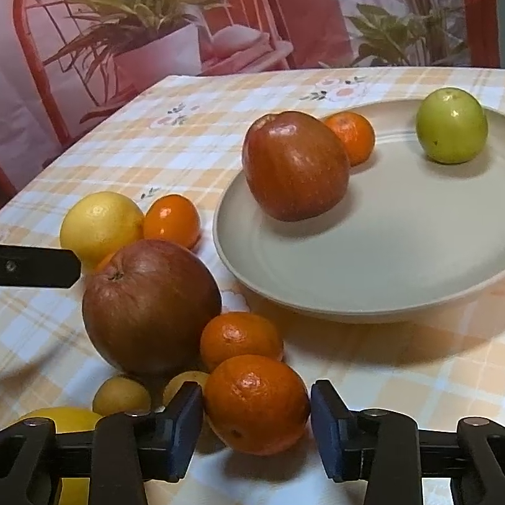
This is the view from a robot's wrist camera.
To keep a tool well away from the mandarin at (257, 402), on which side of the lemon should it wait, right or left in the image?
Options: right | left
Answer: left
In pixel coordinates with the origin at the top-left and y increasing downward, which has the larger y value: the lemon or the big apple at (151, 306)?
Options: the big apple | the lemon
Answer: the big apple
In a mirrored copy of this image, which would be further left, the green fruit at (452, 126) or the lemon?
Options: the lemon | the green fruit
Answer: the green fruit
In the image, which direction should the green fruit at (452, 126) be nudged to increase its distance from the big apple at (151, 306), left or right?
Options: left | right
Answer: right
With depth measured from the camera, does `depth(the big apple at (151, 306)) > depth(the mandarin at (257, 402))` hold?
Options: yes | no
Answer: yes
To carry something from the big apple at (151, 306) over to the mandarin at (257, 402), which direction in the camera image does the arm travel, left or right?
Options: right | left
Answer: right
